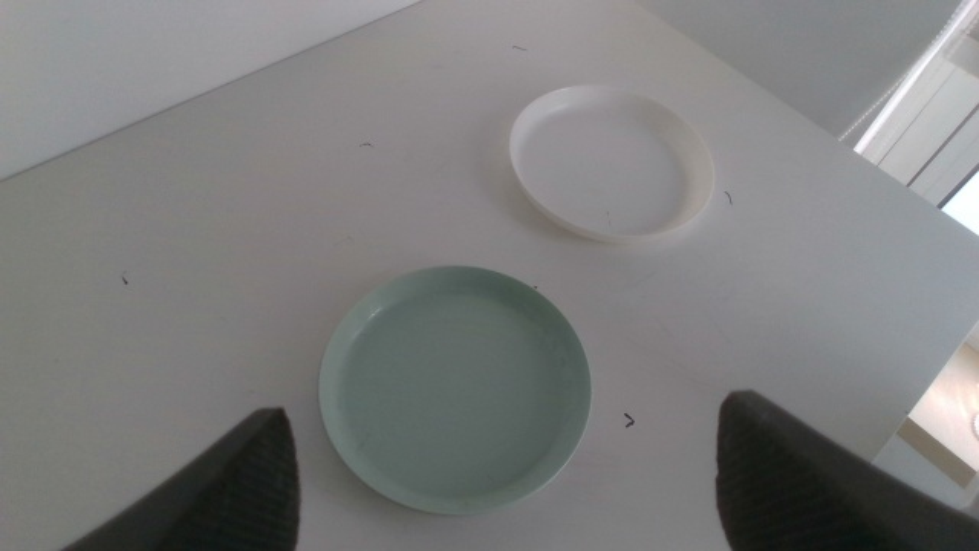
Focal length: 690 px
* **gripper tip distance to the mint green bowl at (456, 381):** 16 in
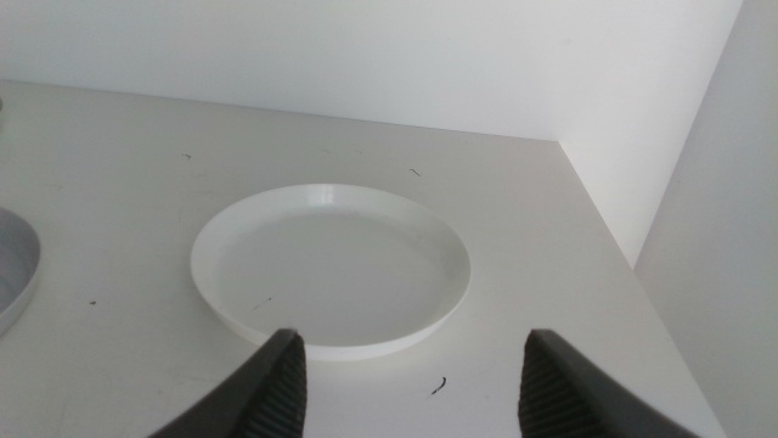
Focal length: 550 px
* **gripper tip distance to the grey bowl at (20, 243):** 14 in
